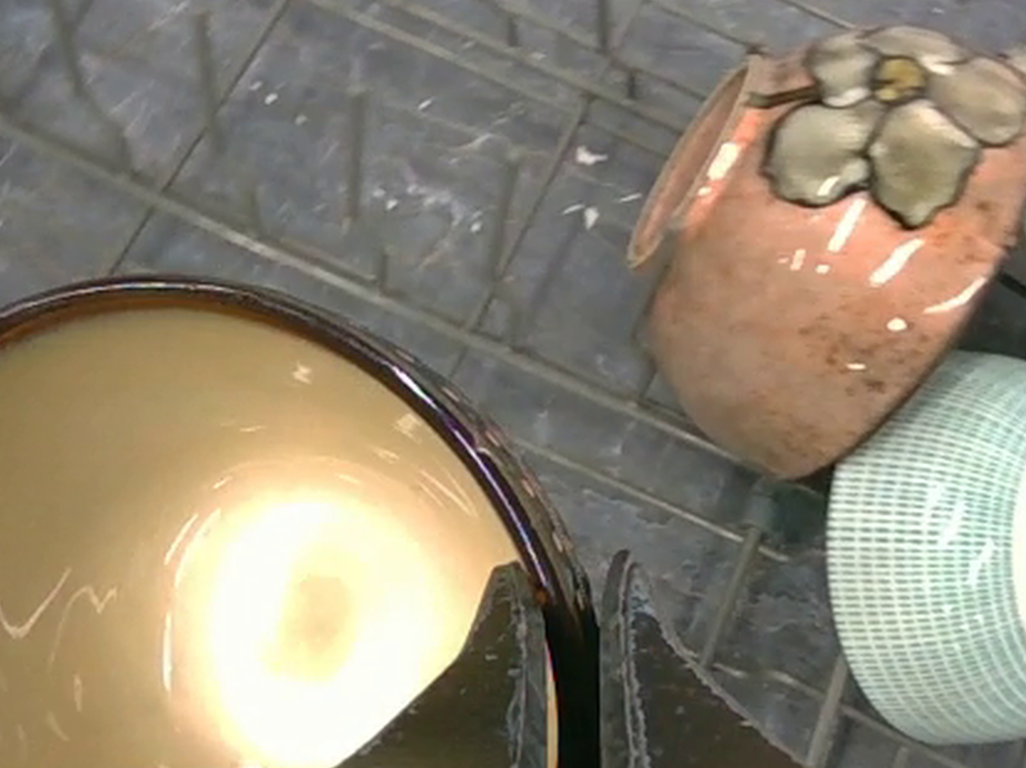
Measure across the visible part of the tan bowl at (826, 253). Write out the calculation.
Actual size ~ 11.4 cm
Edges: (704, 431), (941, 36)
Size in pixels = sqrt((941 - 704)**2 + (431 - 36)**2) = 461 px
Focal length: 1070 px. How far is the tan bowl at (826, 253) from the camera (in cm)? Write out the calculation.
Depth = focal length * actual size / size in pixels = 1070 * 11.4 / 461 = 26.5 cm
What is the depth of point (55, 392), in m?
0.15
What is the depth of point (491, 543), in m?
0.15
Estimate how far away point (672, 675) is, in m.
0.10
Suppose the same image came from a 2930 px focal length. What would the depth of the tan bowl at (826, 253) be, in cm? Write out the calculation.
Depth = focal length * actual size / size in pixels = 2930 * 11.4 / 461 = 72.5 cm
